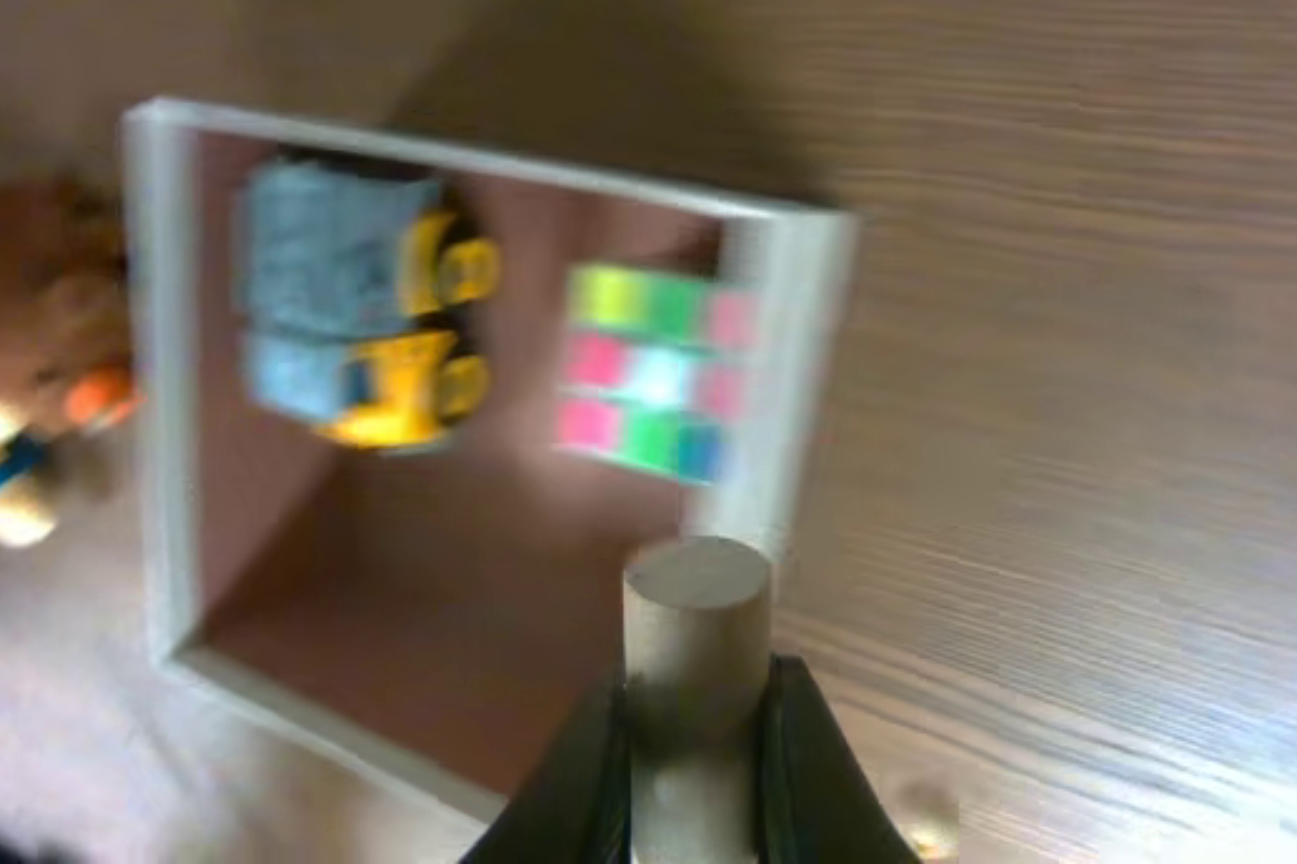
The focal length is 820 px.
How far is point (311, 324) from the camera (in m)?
0.255
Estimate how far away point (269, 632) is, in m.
0.313
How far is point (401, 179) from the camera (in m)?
0.281
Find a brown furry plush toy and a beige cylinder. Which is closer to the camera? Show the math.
Brown furry plush toy: pixel (3, 261), depth ≈ 33.5 cm
Beige cylinder: pixel (697, 579), depth ≈ 8.0 cm
Comparison: 8.0 < 33.5
Answer: beige cylinder
